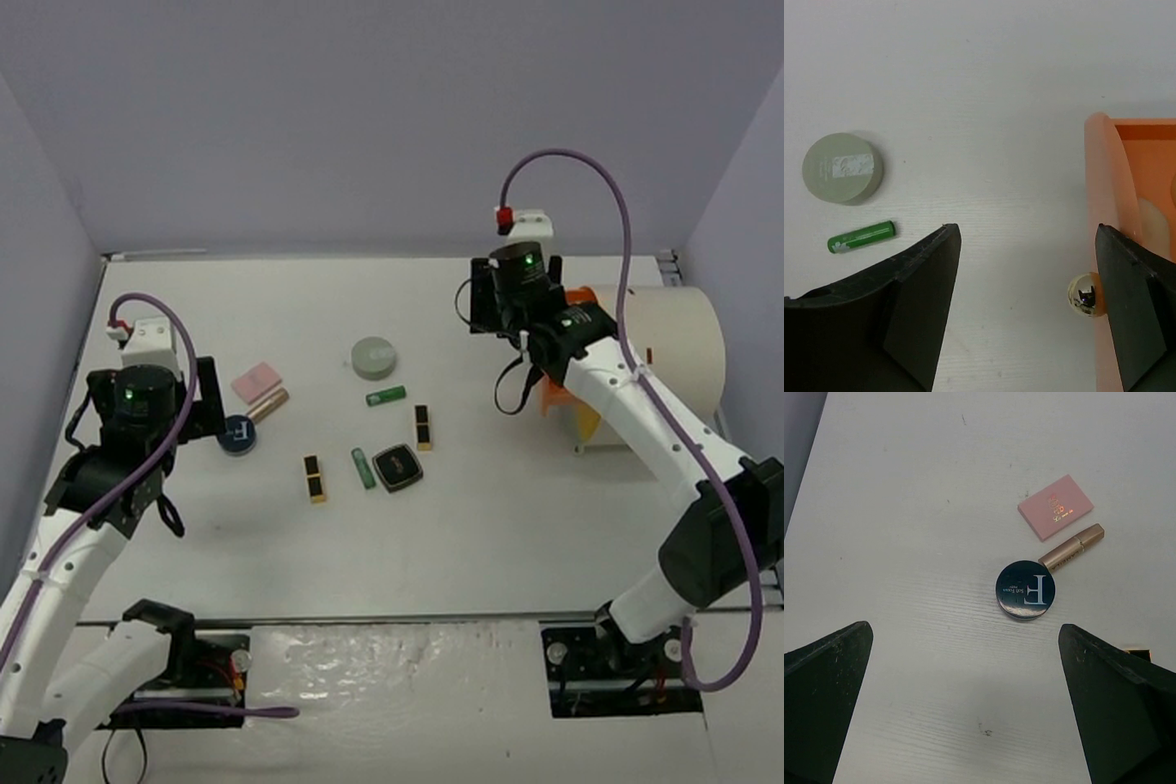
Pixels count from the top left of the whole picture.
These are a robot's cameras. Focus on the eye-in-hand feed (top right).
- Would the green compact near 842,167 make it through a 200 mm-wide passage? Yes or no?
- yes
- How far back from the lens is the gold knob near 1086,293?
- approx. 167 mm
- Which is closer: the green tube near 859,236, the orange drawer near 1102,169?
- the orange drawer
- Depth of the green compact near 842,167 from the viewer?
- approx. 354 mm
